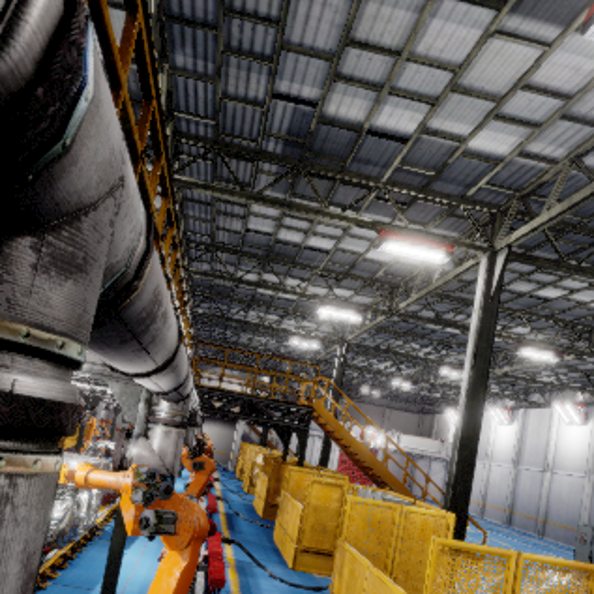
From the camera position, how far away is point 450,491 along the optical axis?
1275cm

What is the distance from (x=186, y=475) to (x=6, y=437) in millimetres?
34451

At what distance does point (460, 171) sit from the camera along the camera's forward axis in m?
13.2

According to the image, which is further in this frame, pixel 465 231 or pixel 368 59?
pixel 465 231

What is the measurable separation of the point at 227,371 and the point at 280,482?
121ft

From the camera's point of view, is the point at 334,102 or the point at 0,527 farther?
the point at 334,102

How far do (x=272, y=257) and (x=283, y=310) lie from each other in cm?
767

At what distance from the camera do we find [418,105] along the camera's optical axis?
11.2 meters

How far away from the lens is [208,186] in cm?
1353

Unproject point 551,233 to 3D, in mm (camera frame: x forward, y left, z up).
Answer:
(15420, -6255, 1439)

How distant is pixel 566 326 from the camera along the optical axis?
73.7ft

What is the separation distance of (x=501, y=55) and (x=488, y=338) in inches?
239

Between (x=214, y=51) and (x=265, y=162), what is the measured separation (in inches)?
137

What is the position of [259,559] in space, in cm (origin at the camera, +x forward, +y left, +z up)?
(1401, 93, -652)

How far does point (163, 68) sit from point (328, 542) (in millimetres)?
10636

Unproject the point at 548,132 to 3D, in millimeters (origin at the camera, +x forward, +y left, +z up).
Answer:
(11334, -4420, 2807)

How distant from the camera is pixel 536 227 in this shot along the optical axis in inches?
486

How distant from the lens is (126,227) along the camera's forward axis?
147 centimetres

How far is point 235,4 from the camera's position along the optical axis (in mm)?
9573

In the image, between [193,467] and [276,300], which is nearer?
[193,467]

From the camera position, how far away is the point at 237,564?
1295cm

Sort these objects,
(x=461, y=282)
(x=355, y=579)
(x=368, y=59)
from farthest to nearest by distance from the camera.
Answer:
(x=461, y=282), (x=368, y=59), (x=355, y=579)

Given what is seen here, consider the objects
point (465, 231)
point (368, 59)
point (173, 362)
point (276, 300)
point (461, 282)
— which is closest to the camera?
point (173, 362)
